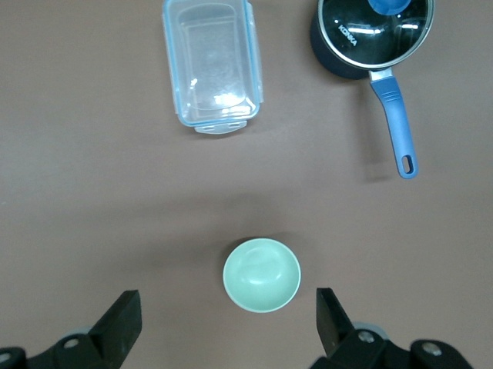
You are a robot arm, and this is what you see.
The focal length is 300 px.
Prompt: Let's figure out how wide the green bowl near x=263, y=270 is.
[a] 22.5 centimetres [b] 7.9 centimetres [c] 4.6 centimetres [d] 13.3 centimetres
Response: [d]

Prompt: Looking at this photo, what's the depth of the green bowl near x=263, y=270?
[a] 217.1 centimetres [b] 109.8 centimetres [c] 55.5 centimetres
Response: [c]

